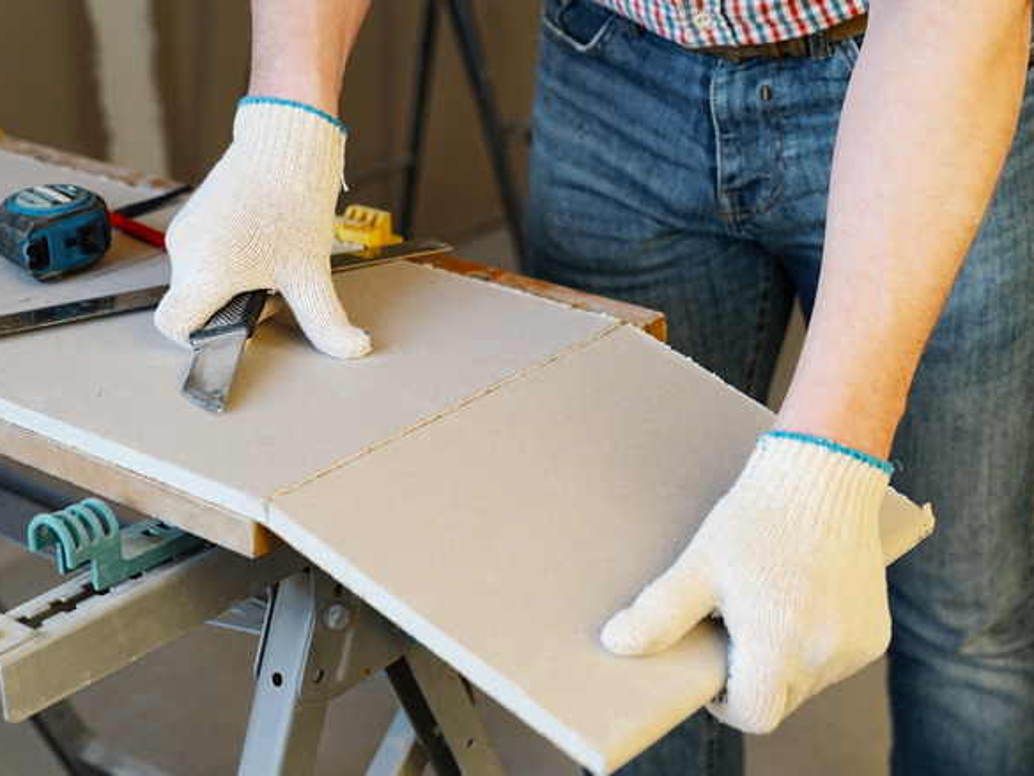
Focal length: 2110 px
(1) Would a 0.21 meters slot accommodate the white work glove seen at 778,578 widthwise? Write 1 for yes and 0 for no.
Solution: 1
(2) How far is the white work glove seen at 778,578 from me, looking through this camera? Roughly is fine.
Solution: 1.1 meters.
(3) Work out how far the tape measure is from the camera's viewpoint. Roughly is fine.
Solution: 1.4 meters.
